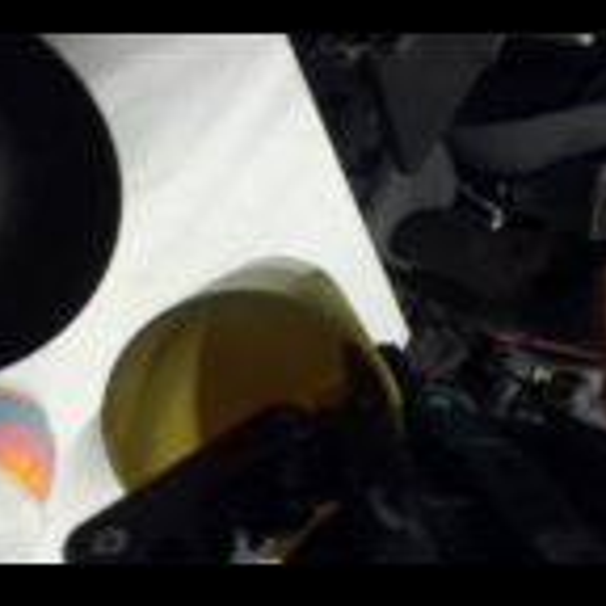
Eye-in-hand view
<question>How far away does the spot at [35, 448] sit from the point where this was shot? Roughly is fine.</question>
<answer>31 centimetres.</answer>
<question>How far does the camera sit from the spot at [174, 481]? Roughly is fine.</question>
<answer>9 centimetres.</answer>
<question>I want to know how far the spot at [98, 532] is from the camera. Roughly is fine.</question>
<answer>8 centimetres.</answer>
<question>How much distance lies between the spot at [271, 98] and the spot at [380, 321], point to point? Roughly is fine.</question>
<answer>37 centimetres.</answer>
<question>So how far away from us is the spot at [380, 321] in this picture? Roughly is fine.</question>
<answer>71 centimetres.</answer>
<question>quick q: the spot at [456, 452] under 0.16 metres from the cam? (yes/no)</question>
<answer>Yes.</answer>
